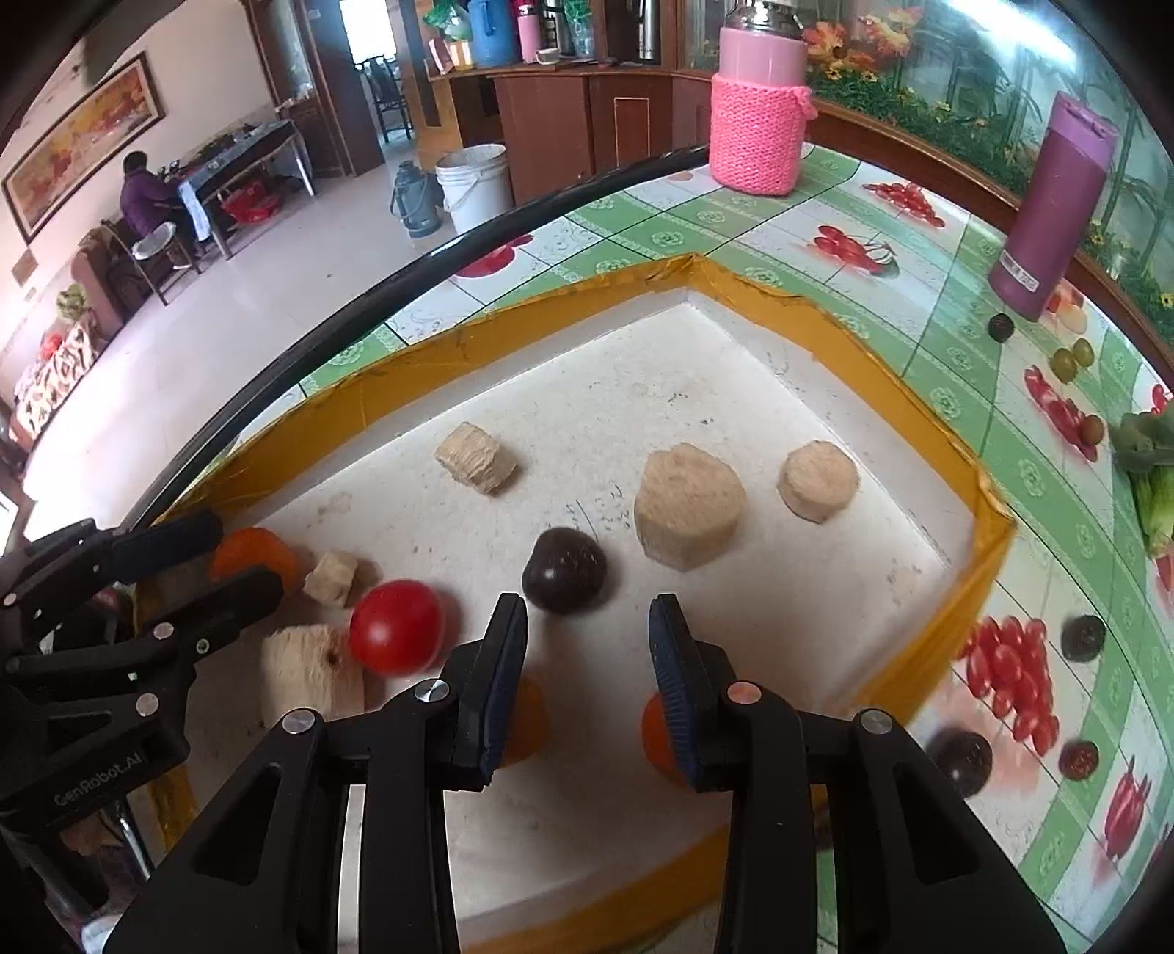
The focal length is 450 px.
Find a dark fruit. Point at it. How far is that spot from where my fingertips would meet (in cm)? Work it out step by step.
Where the fingertips would meet: pixel (587, 614), depth ≈ 12.9 cm
Dark fruit: pixel (564, 574), depth ≈ 12.9 cm
Ahead = object depth − fingertip depth = 12.9 − 12.9 = 0.0 cm
Right of the fingertips ≈ -0.7 cm
Down from the fingertips ≈ -1.2 cm
Straight-line distance = √(ahead² + right² + down²) = √(0.0² + (-0.7)² + (-1.2)²) = 1.4 cm
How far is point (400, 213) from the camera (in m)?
1.610
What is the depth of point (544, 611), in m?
0.142
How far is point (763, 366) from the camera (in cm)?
18.5
